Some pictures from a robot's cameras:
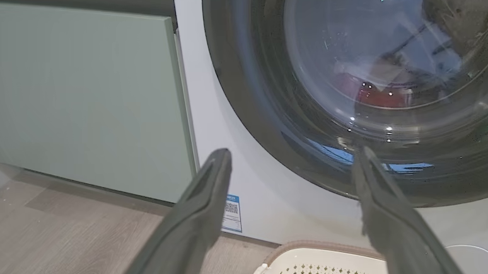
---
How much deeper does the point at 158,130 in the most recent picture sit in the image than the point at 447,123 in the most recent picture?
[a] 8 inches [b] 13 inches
[a]
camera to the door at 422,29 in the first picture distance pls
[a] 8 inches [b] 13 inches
[b]
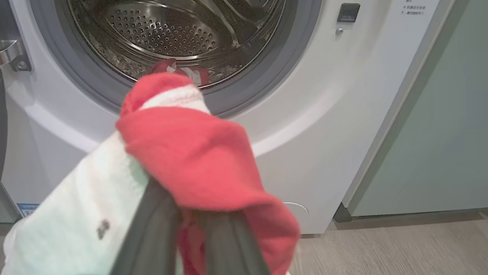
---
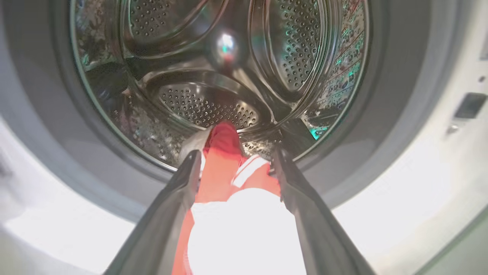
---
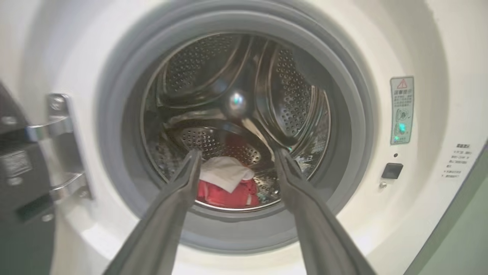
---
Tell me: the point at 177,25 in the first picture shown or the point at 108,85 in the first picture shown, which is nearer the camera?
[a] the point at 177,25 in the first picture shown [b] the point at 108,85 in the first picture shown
[a]
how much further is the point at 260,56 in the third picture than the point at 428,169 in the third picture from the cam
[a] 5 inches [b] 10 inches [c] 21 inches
[b]
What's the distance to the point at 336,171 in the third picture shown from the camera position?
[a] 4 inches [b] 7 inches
[b]
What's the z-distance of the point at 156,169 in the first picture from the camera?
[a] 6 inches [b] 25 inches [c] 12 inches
[b]
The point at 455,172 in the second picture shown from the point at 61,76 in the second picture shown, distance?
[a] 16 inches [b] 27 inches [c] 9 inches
[b]
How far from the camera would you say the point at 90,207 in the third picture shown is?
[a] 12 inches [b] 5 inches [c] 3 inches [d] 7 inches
[d]
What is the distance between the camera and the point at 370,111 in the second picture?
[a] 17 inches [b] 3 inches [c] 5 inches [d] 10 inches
[a]
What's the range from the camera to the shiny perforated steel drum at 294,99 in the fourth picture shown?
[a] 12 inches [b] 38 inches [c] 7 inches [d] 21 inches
[d]
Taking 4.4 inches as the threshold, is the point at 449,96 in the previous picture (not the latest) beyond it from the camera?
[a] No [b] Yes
[b]
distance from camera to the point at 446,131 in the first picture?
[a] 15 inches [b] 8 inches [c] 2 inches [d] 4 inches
[a]
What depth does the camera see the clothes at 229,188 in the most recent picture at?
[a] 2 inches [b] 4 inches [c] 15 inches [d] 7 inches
[c]
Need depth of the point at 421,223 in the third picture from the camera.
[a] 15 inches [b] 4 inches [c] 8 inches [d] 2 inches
[c]
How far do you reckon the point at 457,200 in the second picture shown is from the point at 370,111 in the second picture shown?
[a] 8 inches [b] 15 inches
[b]
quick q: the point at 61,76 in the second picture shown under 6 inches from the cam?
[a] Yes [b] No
[b]
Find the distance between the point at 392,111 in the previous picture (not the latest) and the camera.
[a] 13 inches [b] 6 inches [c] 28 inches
[b]
